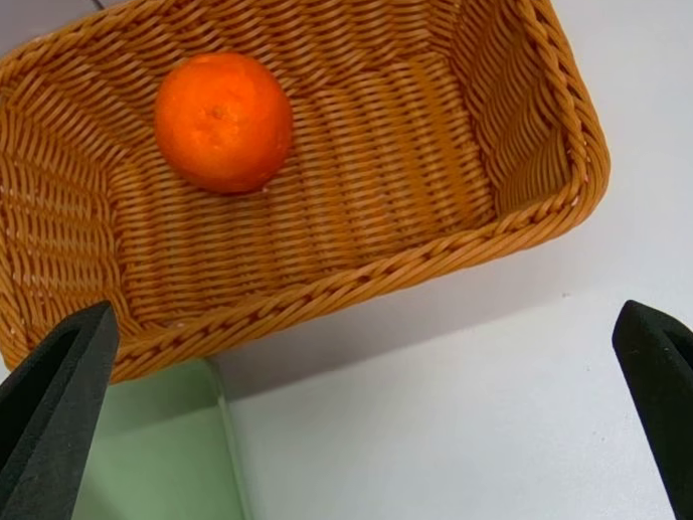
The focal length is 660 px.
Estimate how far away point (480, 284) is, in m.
0.361
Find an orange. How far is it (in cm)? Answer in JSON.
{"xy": [224, 123], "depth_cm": 32.2}
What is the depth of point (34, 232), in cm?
35.2
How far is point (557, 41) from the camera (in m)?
0.280
